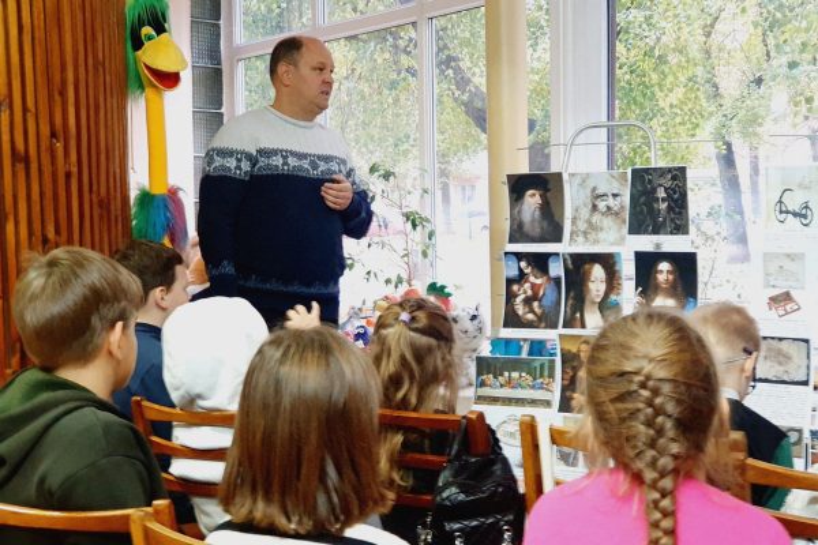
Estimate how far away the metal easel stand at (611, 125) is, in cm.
285.9
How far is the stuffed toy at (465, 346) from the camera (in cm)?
371.8
